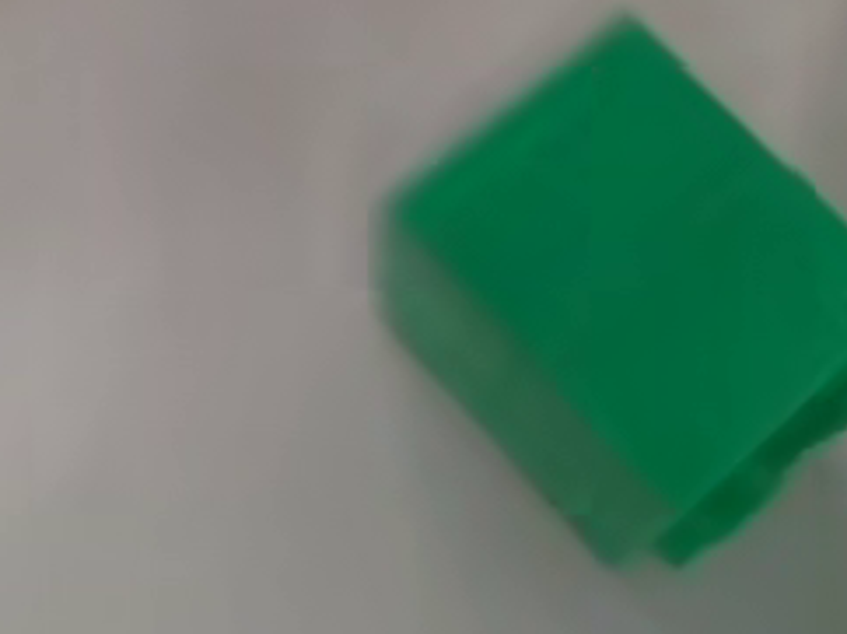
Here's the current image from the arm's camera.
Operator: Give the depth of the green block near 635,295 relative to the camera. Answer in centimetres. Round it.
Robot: 12
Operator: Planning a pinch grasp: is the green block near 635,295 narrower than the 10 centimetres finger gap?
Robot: yes
